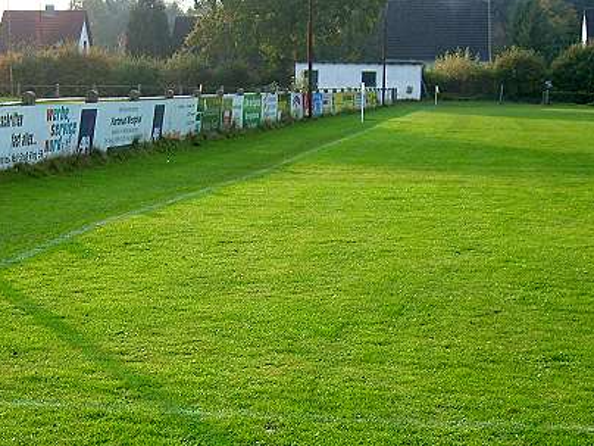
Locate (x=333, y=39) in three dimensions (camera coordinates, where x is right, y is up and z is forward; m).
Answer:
(2.52, 12.88, 74.11)

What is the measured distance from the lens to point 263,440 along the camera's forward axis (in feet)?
17.5

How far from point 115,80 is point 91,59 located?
2.04 metres

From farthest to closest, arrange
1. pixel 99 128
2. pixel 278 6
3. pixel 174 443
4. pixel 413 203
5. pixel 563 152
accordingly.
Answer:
pixel 278 6 > pixel 563 152 > pixel 99 128 > pixel 413 203 > pixel 174 443

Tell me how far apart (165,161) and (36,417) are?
1791 cm

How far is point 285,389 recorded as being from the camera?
20.3 ft

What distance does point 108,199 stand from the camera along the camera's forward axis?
15643mm

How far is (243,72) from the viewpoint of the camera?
221 feet

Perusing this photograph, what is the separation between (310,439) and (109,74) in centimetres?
5957

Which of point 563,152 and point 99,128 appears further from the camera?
point 563,152

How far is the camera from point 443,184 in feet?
60.3

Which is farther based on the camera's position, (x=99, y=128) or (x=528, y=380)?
(x=99, y=128)

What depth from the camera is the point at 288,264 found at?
10.2m

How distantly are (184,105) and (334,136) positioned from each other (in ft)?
21.4

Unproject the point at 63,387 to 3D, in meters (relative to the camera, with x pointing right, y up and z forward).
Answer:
(-1.36, -0.96, 6.11)

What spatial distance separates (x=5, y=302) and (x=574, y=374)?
4.36 m

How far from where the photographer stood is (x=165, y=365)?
6.60 m

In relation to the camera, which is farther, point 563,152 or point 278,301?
point 563,152

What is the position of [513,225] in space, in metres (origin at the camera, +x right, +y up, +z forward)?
(2.65, -0.04, 13.07)

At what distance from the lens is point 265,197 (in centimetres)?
1593

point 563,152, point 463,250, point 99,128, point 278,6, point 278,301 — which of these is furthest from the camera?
point 278,6

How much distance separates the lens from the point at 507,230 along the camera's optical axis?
12667 mm

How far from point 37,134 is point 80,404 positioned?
14.8 meters
